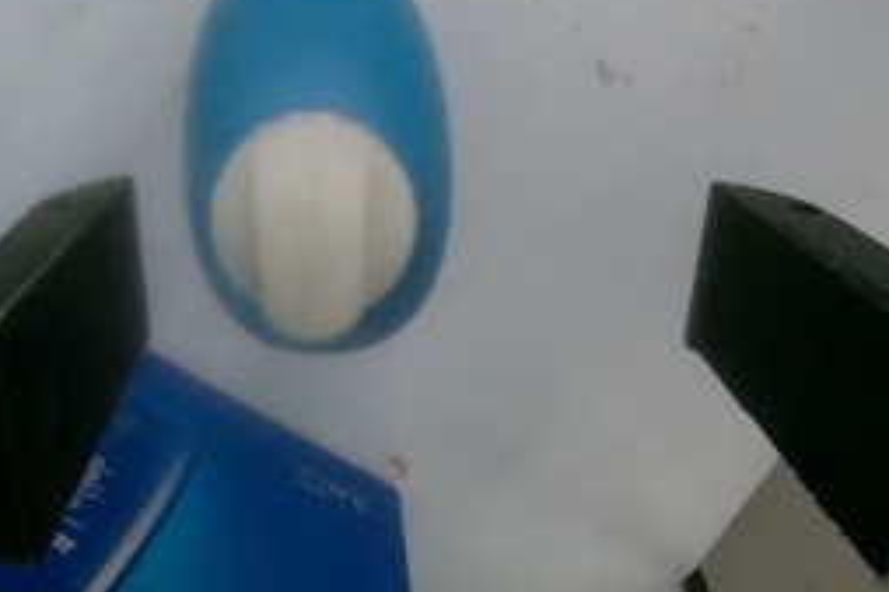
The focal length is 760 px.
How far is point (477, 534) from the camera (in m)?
0.336
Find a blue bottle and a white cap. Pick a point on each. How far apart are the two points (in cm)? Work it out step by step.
Blue bottle: pixel (316, 113), depth ≈ 12.3 cm
White cap: pixel (313, 222), depth ≈ 11.3 cm
Gap in the image plane ≈ 1.7 cm
Depth gap = 12.3 - 11.3 = 1.0 cm
Straight-line distance = √(gap in the image plane² + depth gap²) = √(1.7² + 1.0²) = 2.0 cm
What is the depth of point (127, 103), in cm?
30.2
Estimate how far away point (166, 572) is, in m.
0.218
